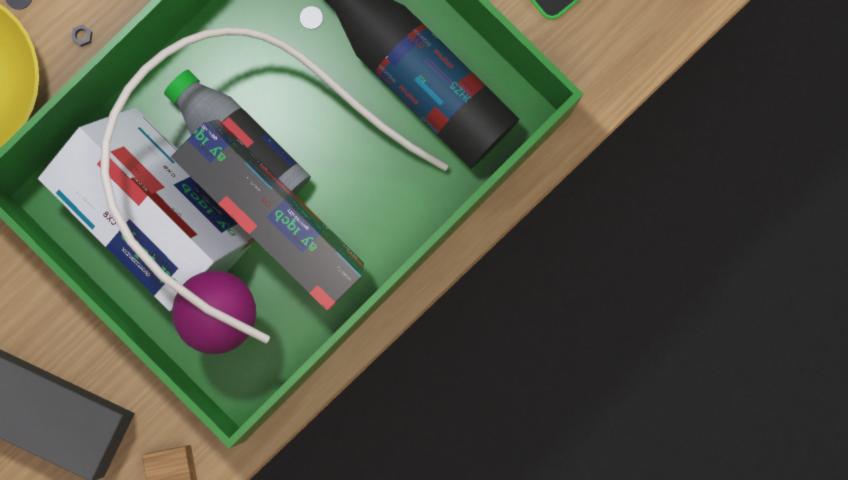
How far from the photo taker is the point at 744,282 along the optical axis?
6.901ft

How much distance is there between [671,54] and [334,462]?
2.649ft

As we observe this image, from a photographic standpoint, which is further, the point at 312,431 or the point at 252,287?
the point at 312,431

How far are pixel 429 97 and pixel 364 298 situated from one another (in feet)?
0.605

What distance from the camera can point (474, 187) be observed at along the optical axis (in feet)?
4.848

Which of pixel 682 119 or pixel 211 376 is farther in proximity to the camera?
pixel 682 119

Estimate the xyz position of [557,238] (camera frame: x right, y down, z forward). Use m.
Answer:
(0.165, -0.002, 2.107)

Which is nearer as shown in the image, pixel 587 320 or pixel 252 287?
pixel 252 287

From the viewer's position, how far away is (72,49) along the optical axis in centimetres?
148.9

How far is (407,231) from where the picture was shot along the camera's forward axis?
147.5 centimetres

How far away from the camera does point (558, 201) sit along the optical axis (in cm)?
211.0

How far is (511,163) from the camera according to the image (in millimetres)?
1362

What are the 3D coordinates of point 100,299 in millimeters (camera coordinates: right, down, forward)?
(-266, 49, 1399)

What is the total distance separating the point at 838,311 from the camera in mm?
2101

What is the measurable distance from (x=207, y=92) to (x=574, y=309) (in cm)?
78.2

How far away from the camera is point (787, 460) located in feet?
6.849

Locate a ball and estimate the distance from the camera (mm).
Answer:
(207, 326), 1323 mm

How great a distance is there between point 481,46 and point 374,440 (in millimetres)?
739
